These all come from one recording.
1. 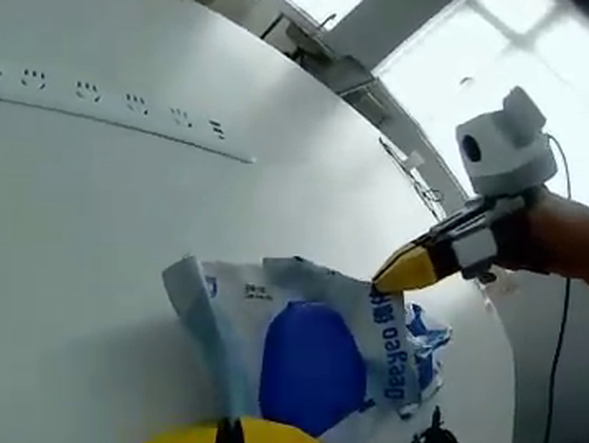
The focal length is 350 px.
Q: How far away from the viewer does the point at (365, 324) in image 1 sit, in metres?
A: I'd say 0.243 m.
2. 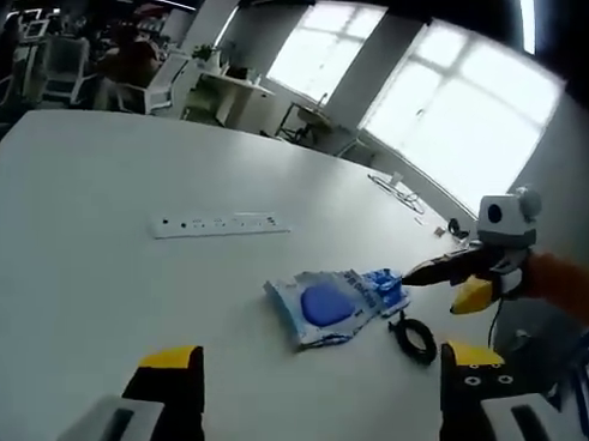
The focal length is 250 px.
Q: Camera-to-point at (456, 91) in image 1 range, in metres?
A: Estimated at 2.240 m.
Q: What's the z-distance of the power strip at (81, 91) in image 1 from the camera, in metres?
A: That's 0.203 m.
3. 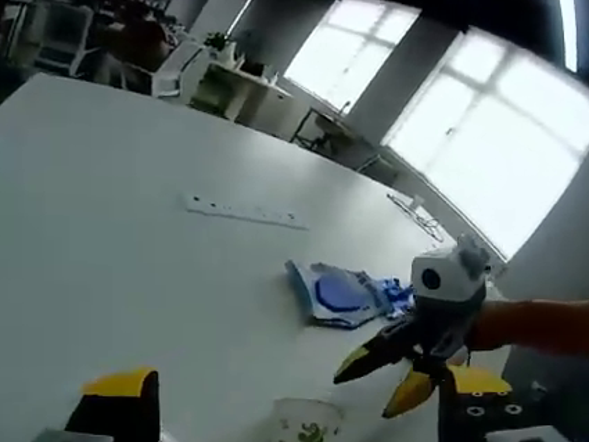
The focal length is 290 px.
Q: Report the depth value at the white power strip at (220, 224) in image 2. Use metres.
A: 0.454 m.
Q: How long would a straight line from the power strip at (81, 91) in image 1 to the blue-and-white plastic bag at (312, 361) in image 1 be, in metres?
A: I get 0.236 m.
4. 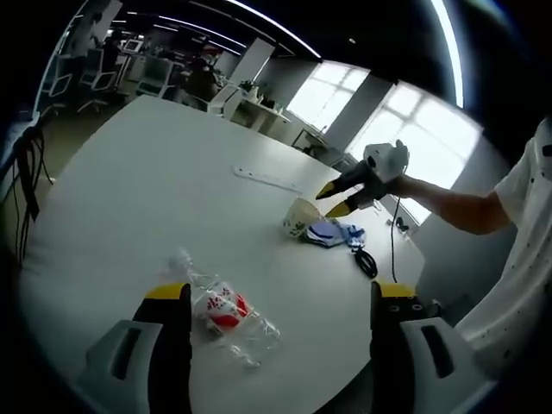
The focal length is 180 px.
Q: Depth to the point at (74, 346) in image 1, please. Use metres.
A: That's 0.109 m.
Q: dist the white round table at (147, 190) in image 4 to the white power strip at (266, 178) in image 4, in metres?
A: They're about 0.403 m apart.
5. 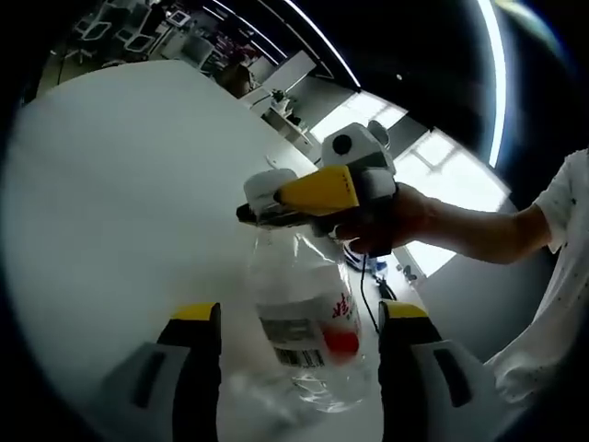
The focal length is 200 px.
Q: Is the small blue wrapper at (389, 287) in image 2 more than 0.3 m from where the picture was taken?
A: Yes.
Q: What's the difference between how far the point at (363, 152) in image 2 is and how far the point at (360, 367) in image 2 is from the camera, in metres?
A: About 2.231 m further away.
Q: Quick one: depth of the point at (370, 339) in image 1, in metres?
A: Roughly 0.242 m.
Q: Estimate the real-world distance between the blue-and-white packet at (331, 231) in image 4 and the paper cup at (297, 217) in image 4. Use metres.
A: About 0.209 m apart.
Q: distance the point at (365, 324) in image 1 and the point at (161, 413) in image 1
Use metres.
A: 0.164 m or so.
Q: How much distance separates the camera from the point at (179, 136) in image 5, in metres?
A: About 0.211 m from the camera.
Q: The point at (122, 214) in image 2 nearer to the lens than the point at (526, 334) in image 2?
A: Yes.
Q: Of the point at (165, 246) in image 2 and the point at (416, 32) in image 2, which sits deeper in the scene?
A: Looks like the point at (416, 32) in image 2.
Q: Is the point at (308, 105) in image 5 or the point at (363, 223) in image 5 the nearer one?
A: The point at (363, 223) in image 5, by the look of it.
